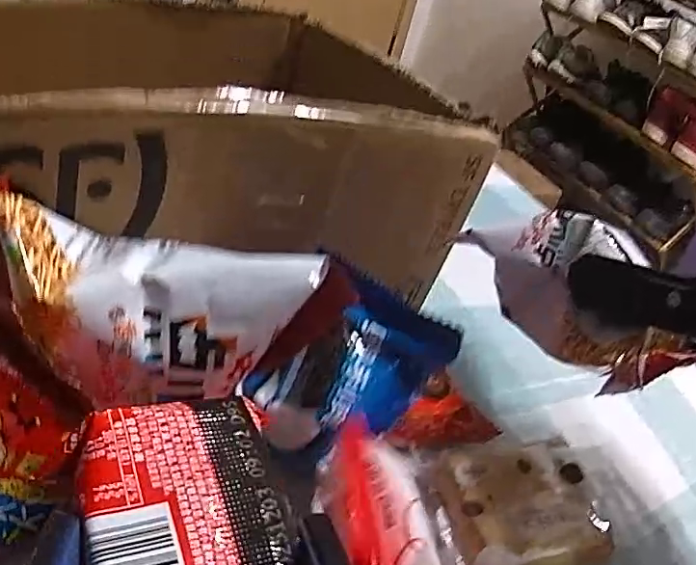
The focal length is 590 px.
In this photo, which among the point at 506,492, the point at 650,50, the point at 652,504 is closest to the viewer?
the point at 506,492

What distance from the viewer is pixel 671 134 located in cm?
143.1

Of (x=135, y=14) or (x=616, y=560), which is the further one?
(x=135, y=14)

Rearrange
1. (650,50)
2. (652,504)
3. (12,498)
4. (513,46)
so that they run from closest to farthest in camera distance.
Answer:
(12,498) → (652,504) → (650,50) → (513,46)

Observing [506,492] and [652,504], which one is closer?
[506,492]

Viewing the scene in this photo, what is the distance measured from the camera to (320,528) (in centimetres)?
10.4

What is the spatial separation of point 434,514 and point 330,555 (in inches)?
4.64

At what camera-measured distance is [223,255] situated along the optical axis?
150 millimetres

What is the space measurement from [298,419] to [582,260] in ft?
0.383

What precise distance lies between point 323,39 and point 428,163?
137 millimetres

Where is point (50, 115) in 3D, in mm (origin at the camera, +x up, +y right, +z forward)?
(48, -77, 142)

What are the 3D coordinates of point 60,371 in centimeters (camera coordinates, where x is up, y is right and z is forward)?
(-2.1, -6.9, 12.9)

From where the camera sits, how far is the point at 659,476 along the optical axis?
0.276m

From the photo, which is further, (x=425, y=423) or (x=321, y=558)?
(x=425, y=423)

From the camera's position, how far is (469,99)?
8.378 feet

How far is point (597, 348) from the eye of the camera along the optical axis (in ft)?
0.684

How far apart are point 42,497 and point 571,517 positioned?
0.185 meters

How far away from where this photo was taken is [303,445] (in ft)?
0.563

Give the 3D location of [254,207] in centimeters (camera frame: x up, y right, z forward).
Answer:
(2.5, -3.1, 19.7)

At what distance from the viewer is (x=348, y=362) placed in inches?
6.83

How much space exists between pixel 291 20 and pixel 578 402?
0.263 meters

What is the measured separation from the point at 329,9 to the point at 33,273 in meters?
2.470

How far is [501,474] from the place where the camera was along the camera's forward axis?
0.214 m
